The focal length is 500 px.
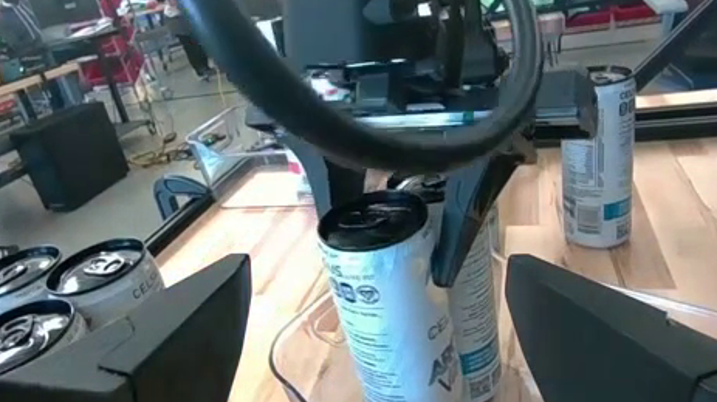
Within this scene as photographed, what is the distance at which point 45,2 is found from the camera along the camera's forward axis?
3452 millimetres

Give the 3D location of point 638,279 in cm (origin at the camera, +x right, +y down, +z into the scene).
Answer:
(23.0, 6.4, 42.0)

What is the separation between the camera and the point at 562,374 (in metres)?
0.088

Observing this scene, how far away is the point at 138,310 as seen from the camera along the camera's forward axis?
0.248 ft

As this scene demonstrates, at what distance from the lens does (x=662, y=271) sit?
0.424 meters

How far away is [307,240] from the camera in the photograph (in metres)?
0.577

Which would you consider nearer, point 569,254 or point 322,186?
point 322,186

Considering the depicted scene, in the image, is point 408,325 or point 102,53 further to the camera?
point 102,53

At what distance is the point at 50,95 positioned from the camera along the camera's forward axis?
11.566ft

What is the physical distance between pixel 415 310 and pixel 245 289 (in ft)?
0.464

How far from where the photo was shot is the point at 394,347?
0.233m

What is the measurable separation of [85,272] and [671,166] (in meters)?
0.600

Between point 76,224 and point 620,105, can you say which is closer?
point 620,105

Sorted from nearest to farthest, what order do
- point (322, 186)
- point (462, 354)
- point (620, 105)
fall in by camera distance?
point (322, 186) < point (462, 354) < point (620, 105)

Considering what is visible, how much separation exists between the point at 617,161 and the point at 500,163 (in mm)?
236

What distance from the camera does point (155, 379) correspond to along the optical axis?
63 mm

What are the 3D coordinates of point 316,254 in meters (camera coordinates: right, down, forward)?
(-0.046, 0.058, 0.548)

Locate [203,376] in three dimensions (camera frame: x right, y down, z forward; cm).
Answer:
(-2.5, 2.8, 8.0)

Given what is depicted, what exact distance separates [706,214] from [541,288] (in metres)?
0.492

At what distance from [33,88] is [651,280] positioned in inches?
164.36

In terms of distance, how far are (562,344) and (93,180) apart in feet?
12.302

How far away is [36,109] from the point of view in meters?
3.569

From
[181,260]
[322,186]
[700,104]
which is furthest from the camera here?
[700,104]
